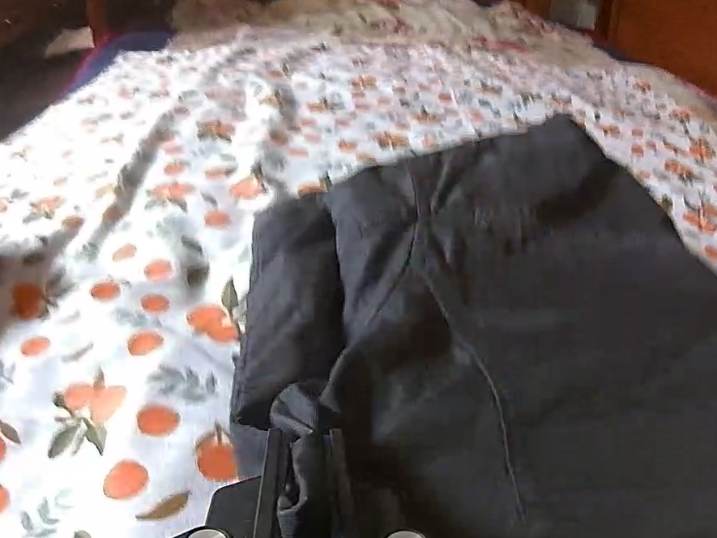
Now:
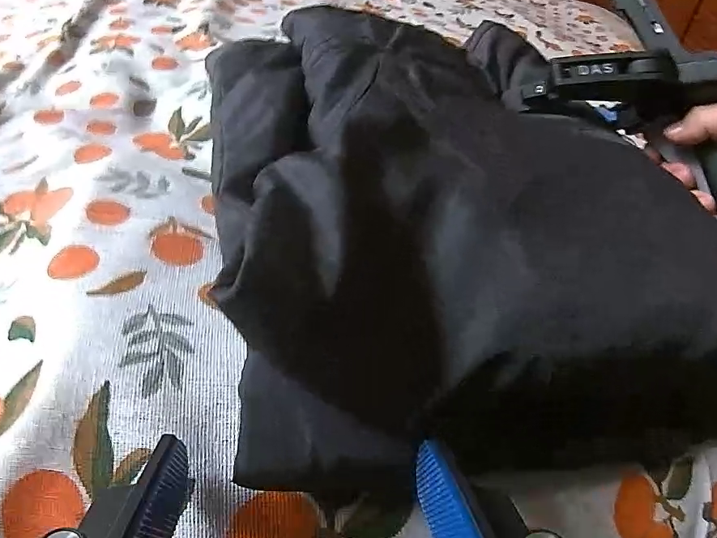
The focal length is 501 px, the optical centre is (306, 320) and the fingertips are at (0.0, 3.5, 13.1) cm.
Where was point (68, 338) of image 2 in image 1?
out of view
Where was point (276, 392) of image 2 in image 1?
out of view
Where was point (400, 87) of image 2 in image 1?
[431, 271]
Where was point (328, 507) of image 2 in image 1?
out of view
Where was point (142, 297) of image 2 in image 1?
[186, 520]
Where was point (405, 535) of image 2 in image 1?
out of view
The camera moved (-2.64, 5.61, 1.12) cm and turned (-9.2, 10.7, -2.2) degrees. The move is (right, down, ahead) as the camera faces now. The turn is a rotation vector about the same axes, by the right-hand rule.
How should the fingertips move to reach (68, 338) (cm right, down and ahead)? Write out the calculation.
Match in image 1: out of view, so can't triangulate
Estimated depth ≈ 15.0 cm
Right of the camera ≈ -7.8 cm
Down from the camera ≈ 0.6 cm
From the fingertips = (right, down, depth) - fingertips = (-7.8, 0.6, 15.0) - (0.0, 3.5, 13.1) = (-7.8, -2.9, 1.9) cm
Would closing now pinch that exact spot? no
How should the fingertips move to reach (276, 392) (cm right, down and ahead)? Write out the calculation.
Match in image 1: out of view, so can't triangulate
Estimated depth ≈ 12.4 cm
Right of the camera = (x - centre x) · depth / focal length = (276 - 306) · 12.4 / 501 = -0.7 cm
Down from the camera = (y - centre y) · depth / focal length = (392 - 320) · 12.4 / 501 = 1.8 cm
From the fingertips = (right, down, depth) - fingertips = (-0.7, 1.8, 12.4) - (0.0, 3.5, 13.1) = (-0.7, -1.7, -0.7) cm
Would closing now pinch that exact spot? maybe
